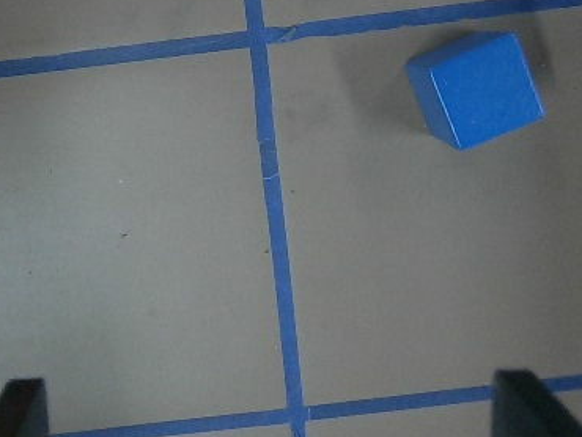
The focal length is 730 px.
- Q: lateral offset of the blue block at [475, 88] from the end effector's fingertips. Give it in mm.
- 126 millimetres to the right
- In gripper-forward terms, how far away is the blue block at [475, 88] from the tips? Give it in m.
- 0.232 metres
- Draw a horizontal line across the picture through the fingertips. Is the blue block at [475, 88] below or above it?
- above
